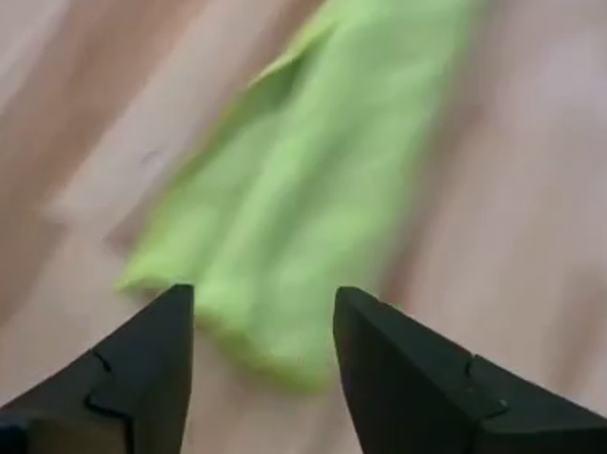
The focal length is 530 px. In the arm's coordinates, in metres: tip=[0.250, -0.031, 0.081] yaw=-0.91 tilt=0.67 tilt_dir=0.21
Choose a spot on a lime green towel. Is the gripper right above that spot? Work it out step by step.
Lime green towel: pixel (278, 213)
Where the gripper would land: (158, 335)
Offset right in the image ~ 0.046 m
Offset up in the image ~ 0.050 m
Image right, in the arm's axes = (cos(yaw), sin(yaw)) = (cos(-0.91), sin(-0.91)) = (0.614, -0.790)
Image up, in the arm's axes = (-sin(yaw), cos(yaw)) = (0.790, 0.614)
Move = offset right * image right + offset up * image up = 0.046 * (0.614, -0.790) + 0.050 * (0.790, 0.614) = (0.068, -0.006) m
Goal = tip + move = (0.250, -0.031) + (0.068, -0.006) = (0.318, -0.037) m
Distance to move = sqrt(0.068**2 + (-0.006)**2) = 0.068 m
Lined up (within 0.02 m)? 0.068 >= 0.02, so no
